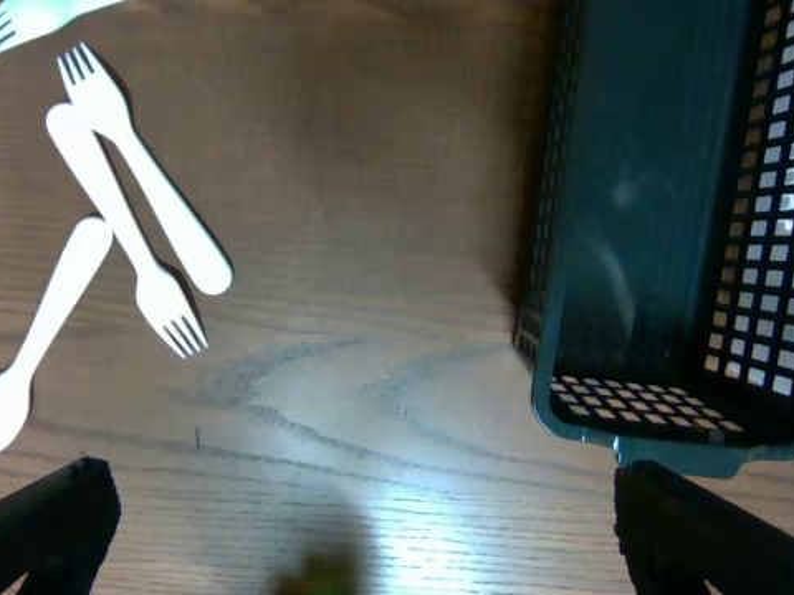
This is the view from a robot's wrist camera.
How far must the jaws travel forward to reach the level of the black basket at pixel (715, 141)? To be level with the black basket at pixel (715, 141), the gripper must still advance 240 mm.
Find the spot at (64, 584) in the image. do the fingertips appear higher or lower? In the image, the fingertips appear higher than the spot at (64, 584).
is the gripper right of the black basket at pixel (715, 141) Nope
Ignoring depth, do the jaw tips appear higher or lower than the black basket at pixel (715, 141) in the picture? The jaw tips are lower in the picture.
